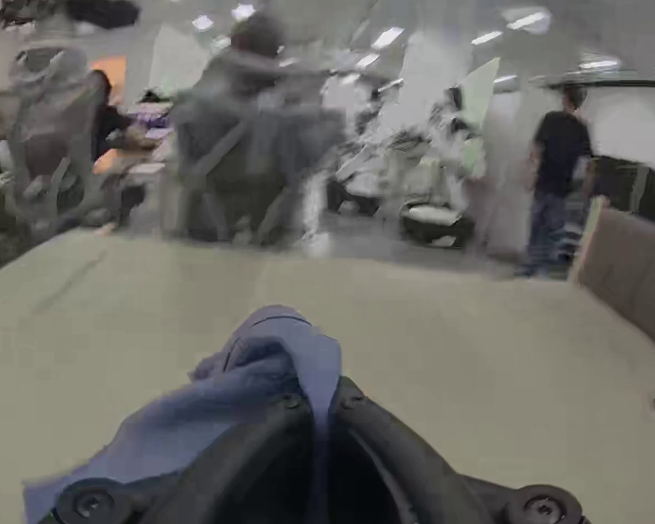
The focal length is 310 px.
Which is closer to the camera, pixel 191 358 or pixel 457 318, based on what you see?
pixel 191 358

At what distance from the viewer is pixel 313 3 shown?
212.65 inches

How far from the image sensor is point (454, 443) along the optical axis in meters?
0.394

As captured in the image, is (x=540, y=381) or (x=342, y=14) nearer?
(x=540, y=381)

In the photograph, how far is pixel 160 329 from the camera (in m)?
0.528

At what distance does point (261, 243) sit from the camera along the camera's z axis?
104.5 cm

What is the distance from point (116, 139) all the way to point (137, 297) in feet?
3.647

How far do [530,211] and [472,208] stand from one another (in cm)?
74.7

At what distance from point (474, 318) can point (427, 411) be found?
384 mm

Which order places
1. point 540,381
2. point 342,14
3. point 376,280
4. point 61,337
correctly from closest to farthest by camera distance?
point 61,337, point 540,381, point 376,280, point 342,14

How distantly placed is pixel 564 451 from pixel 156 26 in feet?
24.510

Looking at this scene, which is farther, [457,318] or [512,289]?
[512,289]

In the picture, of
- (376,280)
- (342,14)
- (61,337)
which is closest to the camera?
(61,337)

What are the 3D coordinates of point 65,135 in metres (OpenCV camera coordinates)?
(-0.981, -0.463, 0.841)

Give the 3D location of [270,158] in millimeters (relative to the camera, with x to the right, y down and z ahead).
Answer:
(-161, -296, 854)

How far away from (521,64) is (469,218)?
19.099ft

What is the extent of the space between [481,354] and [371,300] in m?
0.296

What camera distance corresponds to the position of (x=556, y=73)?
5.412m

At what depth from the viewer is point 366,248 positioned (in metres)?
2.600

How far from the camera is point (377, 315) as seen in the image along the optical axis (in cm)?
71.7

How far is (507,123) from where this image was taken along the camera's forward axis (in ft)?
8.695

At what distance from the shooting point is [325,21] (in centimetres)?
580.3

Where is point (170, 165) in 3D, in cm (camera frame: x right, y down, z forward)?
(-54.4, -33.1, 96.6)
